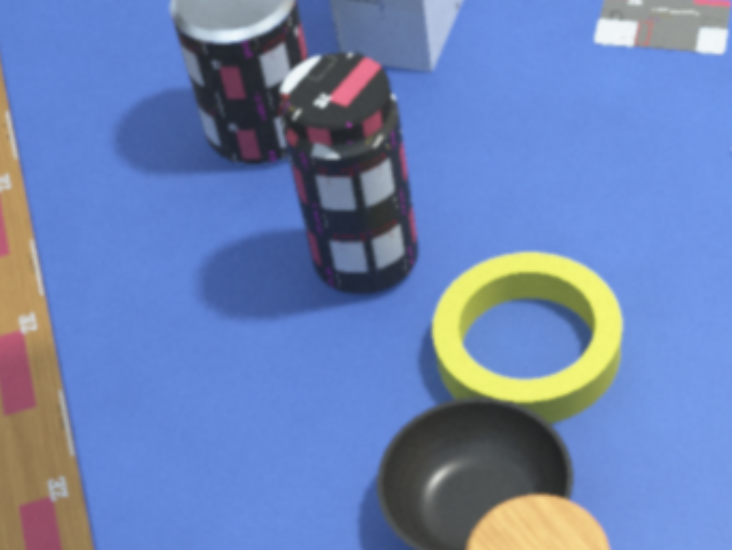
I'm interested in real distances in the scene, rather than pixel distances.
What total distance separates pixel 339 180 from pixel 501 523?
9.14 inches

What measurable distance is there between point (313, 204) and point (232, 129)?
5.14 inches

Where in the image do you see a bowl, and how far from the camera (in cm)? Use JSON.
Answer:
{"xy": [467, 471], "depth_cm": 79.5}

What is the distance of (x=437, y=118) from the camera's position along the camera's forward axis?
3.202 feet

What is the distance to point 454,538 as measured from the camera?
30.33 inches

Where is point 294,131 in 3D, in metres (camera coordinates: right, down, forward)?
(-0.037, -0.075, 0.799)

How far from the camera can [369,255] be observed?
85.5 centimetres

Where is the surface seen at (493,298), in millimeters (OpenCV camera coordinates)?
(73, 13, 865)

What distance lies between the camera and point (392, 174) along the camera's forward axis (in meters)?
0.82

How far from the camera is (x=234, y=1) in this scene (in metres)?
0.90

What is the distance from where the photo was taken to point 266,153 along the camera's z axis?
95.3cm

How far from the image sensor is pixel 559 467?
2.521ft

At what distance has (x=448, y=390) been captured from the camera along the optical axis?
0.84 m
